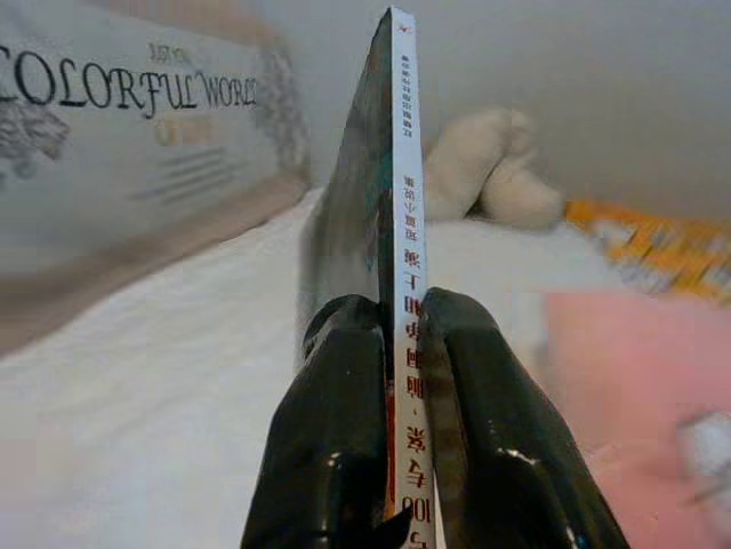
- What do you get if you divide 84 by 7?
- Dividing 84 by 7 gives 12.
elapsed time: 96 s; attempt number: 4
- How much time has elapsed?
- 96 seconds
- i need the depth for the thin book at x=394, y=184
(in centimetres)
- 10.5 cm.
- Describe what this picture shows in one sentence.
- A black two-fingered gripper holds a thin book with Chinese writing on its spine above a white surface, with a printed pillow or panel, a beige plush-looking object and pink and orange items around it.
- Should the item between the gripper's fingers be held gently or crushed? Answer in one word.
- Gently
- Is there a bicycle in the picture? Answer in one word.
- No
